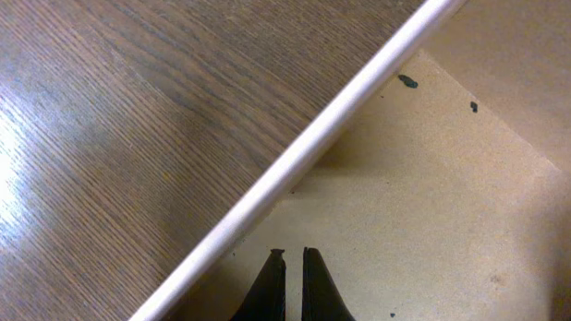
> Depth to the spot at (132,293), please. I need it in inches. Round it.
From where the picture was taken, the spot at (132,293) is about 6 in away.
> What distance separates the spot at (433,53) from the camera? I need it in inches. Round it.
The spot at (433,53) is at a depth of 5 in.
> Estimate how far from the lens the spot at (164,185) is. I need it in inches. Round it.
From the viewpoint of this photo, the spot at (164,185) is 6 in away.
